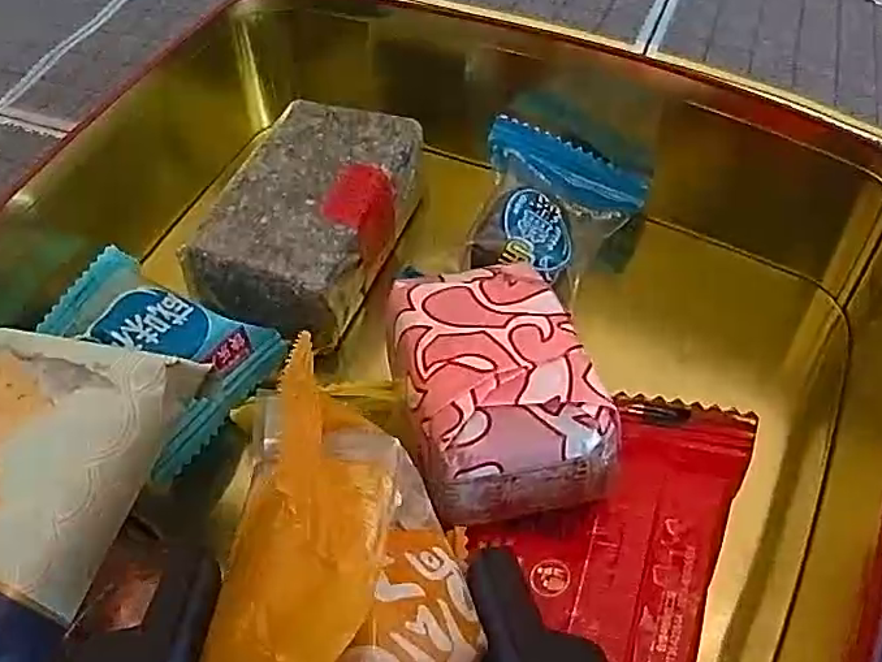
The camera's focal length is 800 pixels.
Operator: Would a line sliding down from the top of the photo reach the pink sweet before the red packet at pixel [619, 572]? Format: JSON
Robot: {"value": "yes"}
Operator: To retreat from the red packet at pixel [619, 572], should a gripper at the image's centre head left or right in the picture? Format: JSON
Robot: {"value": "left"}
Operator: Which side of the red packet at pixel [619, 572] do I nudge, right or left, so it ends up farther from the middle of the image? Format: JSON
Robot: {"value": "left"}
